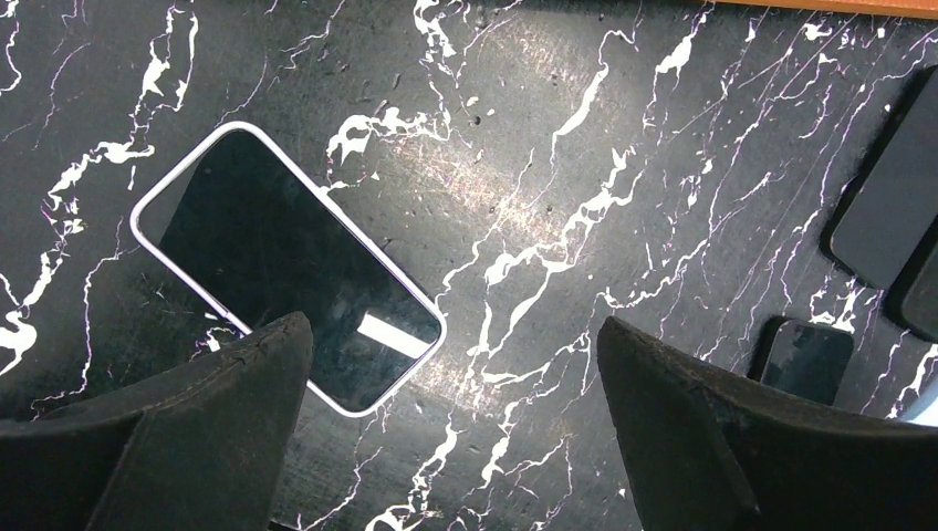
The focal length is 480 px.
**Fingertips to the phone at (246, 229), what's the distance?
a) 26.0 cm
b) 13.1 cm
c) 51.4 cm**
b

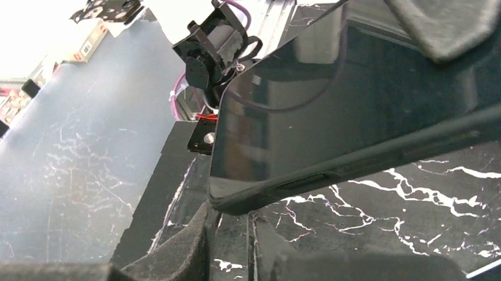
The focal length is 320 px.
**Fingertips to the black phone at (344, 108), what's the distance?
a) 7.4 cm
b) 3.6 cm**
a

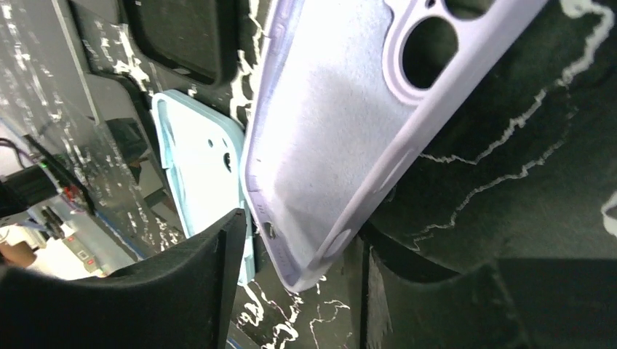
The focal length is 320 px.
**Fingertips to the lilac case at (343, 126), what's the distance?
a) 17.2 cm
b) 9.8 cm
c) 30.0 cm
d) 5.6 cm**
d

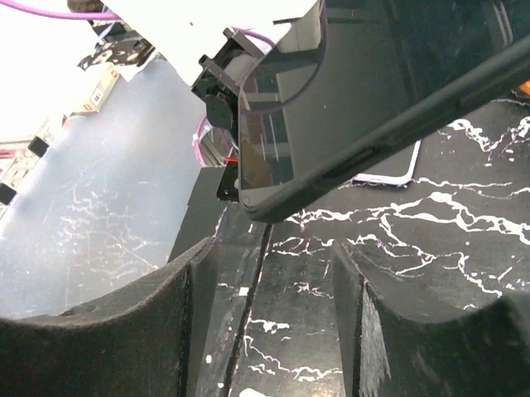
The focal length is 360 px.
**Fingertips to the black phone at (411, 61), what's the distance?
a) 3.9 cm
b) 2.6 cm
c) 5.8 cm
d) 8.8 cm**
d

